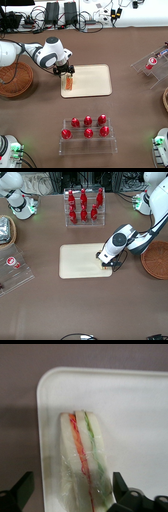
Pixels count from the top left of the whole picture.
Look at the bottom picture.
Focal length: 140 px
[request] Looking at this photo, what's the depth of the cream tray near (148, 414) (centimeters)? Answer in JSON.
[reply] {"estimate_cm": 21.1}
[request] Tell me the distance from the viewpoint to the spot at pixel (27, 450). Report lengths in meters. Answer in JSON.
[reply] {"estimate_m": 0.209}
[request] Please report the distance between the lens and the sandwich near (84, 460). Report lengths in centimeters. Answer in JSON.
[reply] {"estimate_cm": 15.5}
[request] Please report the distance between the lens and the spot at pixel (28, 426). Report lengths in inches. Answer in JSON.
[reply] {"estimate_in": 7.9}
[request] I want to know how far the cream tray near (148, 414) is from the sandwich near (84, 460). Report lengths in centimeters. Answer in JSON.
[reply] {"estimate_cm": 12.7}
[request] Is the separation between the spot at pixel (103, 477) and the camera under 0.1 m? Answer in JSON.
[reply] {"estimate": false}
